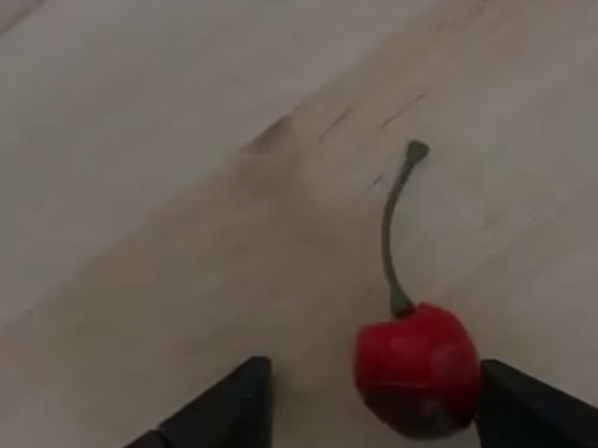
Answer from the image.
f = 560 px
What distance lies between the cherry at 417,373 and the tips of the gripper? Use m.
0.012 m.
